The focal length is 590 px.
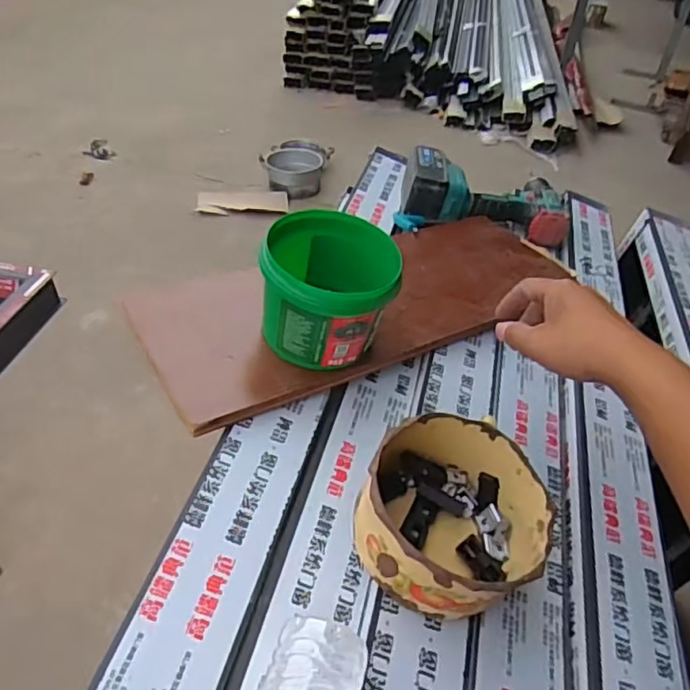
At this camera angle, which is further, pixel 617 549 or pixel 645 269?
pixel 645 269

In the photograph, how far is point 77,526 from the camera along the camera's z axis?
197.6cm

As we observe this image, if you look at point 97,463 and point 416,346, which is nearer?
point 416,346

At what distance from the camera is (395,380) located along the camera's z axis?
0.645 metres

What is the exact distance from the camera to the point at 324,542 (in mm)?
493

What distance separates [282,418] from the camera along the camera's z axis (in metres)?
0.558

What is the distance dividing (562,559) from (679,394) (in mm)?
204

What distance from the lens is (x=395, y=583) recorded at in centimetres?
42.8

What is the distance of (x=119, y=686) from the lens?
1.233ft

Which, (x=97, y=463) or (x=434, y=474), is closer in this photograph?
(x=434, y=474)

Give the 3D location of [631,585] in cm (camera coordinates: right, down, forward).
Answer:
(24.1, 20.2, 49.8)

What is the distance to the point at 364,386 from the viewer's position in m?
0.625

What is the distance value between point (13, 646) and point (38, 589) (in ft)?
0.477

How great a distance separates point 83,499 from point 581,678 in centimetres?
189.2

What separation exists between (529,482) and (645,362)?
130 millimetres

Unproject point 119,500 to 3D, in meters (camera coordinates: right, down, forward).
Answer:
(-0.785, 0.542, 2.064)

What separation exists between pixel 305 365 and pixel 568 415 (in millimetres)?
297

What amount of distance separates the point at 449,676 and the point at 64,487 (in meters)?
1.846

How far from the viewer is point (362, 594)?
0.473 m

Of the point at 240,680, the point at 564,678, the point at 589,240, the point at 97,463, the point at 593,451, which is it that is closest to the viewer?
the point at 240,680

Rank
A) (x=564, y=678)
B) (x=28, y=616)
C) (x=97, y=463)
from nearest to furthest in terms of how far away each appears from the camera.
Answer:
(x=564, y=678)
(x=28, y=616)
(x=97, y=463)

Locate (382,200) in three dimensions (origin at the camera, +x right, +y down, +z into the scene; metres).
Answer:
(0.057, -0.218, 0.895)

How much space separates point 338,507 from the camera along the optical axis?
0.519 meters
